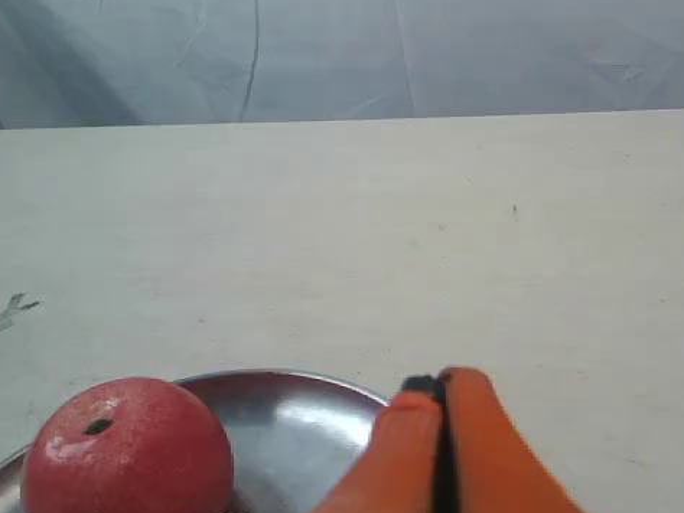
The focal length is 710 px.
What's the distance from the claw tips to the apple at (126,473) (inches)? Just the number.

7.4

